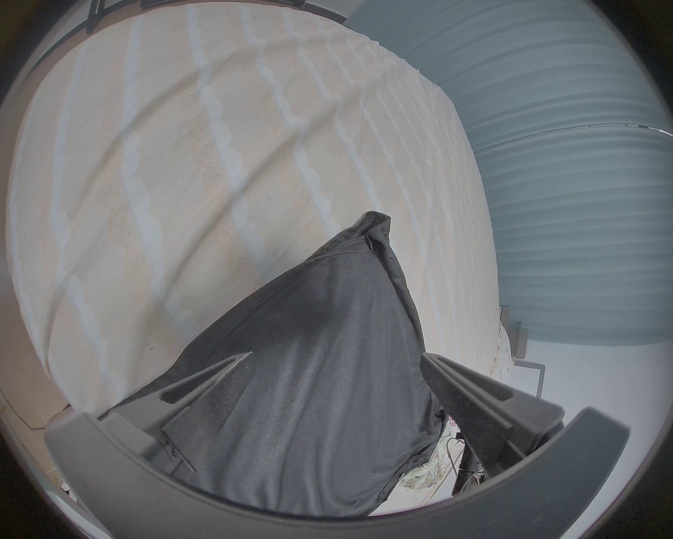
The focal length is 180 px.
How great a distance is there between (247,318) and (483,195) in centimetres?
112.3

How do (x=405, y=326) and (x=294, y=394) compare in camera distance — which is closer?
(x=294, y=394)

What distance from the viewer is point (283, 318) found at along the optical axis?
0.15m

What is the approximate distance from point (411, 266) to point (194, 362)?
0.28 m

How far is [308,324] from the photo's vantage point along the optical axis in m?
0.16

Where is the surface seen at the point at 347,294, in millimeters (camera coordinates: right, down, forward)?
(12, 26, 187)

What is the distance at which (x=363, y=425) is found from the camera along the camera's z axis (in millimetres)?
199

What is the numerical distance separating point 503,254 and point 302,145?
1623 millimetres

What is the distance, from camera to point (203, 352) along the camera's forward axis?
0.353 ft

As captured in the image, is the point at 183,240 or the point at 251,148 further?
the point at 251,148

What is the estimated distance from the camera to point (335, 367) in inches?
6.91

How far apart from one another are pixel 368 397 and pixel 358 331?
9.6 cm

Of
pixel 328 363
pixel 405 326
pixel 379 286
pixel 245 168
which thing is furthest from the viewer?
pixel 405 326

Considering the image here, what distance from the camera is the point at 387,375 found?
0.718 ft

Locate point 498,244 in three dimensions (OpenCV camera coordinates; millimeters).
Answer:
(1244, -191, 1094)

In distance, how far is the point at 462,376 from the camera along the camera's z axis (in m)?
0.06

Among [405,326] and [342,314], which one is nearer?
[342,314]

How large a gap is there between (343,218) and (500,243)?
5.045ft

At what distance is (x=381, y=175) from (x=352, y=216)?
0.09 metres

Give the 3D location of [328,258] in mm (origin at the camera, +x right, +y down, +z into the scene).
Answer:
(-6, -11, 178)

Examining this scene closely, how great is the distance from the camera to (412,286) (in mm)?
263

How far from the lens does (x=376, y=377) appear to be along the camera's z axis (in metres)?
0.21

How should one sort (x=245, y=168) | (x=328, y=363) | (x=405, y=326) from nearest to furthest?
(x=245, y=168) < (x=328, y=363) < (x=405, y=326)
